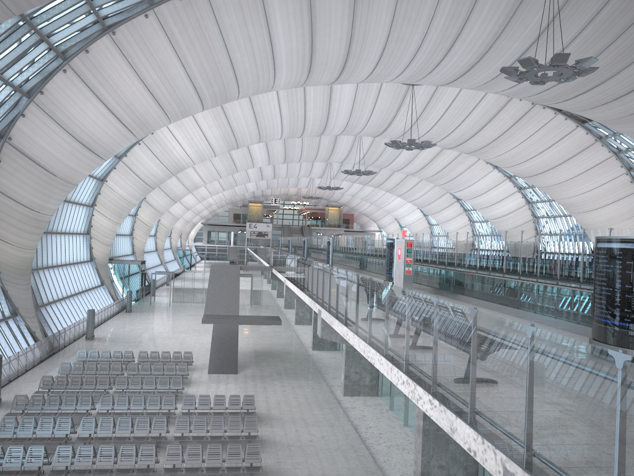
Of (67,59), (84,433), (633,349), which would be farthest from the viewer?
(67,59)

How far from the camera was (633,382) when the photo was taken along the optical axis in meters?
2.98

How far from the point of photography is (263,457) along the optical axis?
16652 mm

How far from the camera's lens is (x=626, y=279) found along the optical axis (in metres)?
8.00

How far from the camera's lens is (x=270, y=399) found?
74.5ft

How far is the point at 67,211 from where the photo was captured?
3856cm

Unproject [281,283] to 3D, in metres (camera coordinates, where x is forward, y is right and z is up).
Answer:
(63.56, -4.12, -5.27)

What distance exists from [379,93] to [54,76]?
86.5 feet

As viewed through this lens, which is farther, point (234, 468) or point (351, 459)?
point (351, 459)

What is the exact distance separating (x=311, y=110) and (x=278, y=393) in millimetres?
27618

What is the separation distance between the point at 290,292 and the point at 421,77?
17581 millimetres

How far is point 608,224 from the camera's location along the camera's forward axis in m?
52.6

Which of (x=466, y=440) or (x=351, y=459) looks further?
(x=351, y=459)

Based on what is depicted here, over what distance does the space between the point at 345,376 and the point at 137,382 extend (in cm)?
866

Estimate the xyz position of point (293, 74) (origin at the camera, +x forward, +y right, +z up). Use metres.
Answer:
(30.46, -1.29, 9.08)

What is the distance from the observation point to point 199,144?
4535 centimetres

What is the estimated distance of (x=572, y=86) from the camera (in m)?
32.7

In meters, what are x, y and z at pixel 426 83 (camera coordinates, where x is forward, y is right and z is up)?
(35.62, 7.13, 10.02)

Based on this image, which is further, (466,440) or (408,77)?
(408,77)

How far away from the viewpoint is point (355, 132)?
50973 mm

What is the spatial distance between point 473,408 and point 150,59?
2438 cm

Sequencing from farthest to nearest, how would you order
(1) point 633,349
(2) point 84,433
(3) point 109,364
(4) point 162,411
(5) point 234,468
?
(3) point 109,364
(4) point 162,411
(2) point 84,433
(5) point 234,468
(1) point 633,349

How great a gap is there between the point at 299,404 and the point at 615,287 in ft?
52.8
